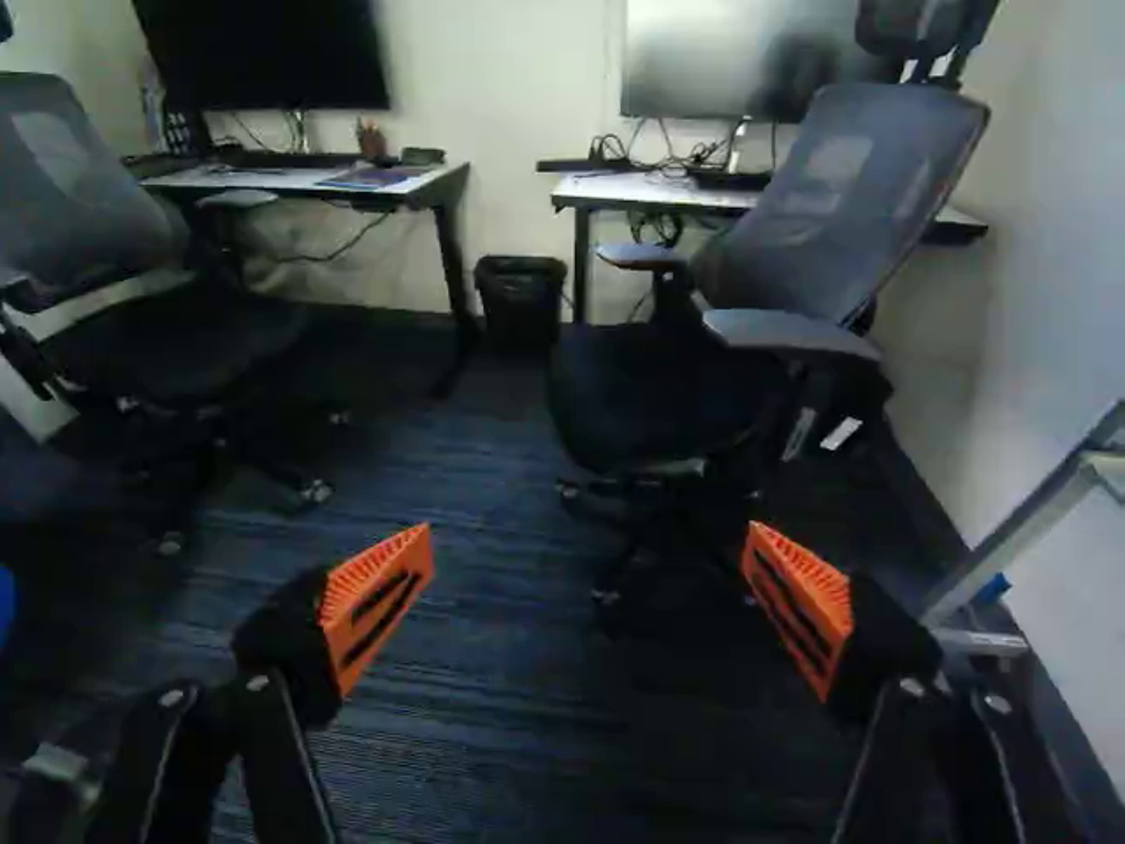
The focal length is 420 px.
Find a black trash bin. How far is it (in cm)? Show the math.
Pixel: (521, 289)
Edge pixels: (517, 354), (521, 258)
Span in pixels = √((521 − 517)² + (354 − 258)²) = 96 px
Actual span ≈ 41.2 cm
Distance = focal length × actual span ÷ span in pixels = 420 × 41.2 ÷ 96 = 180.2 cm
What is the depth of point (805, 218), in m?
0.76
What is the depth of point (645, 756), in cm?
82.3
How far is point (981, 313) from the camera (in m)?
1.13
